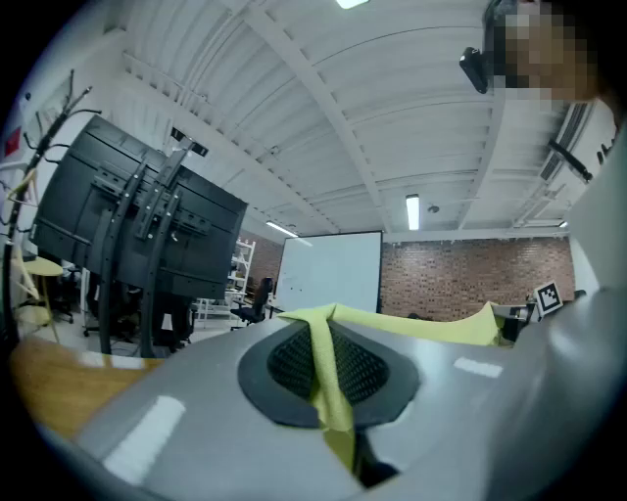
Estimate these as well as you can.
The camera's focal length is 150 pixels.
the spot at pixel (410, 253) depth: 3.24 m
the spot at pixel (306, 232) vs the spot at pixel (251, 321) closest: The spot at pixel (251, 321)
the spot at pixel (209, 160) z distance from camera: 2.10 m
lens-to-spot at pixel (393, 299) distance: 3.10 m
deeper object, the spot at pixel (409, 180) vs the spot at pixel (275, 119): The spot at pixel (409, 180)
est. distance the spot at pixel (251, 321) to the spot at pixel (209, 160): 2.96 m
